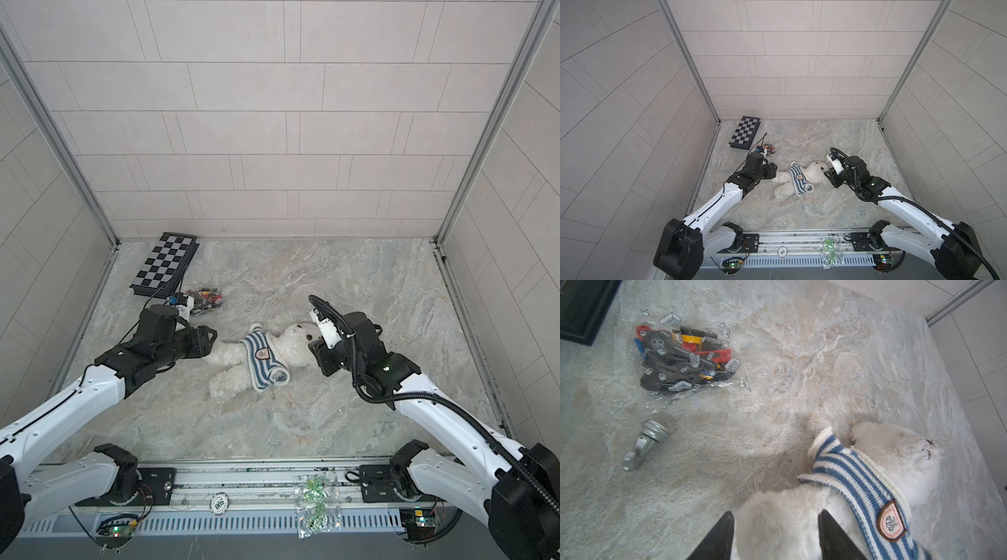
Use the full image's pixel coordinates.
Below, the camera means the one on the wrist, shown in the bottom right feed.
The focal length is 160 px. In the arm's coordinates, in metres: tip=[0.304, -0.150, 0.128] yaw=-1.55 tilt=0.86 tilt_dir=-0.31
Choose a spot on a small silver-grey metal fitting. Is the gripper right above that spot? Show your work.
Small silver-grey metal fitting: at (643, 445)
Going straight down, the gripper lands at: (740, 502)
Gap right in the picture ≈ -0.107 m
Gap up in the picture ≈ 0.057 m
Picture right, in the arm's axes = (cos(yaw), sin(yaw)) = (cos(-1.55), sin(-1.55)) = (0.021, -1.000)
Picture up, in the arm's axes = (-sin(yaw), cos(yaw)) = (1.000, 0.021)
Move = gap right × picture right + gap up × picture up = -0.107 × (0.021, -1.000) + 0.057 × (1.000, 0.021) = (0.055, 0.108) m
Target = tip + move = (0.304, -0.150) + (0.055, 0.108) = (0.359, -0.042) m
Length of the move = √(0.055² + 0.108²) = 0.121 m
Lined up (within 0.02 m)? 0.121 ≥ 0.02, so no
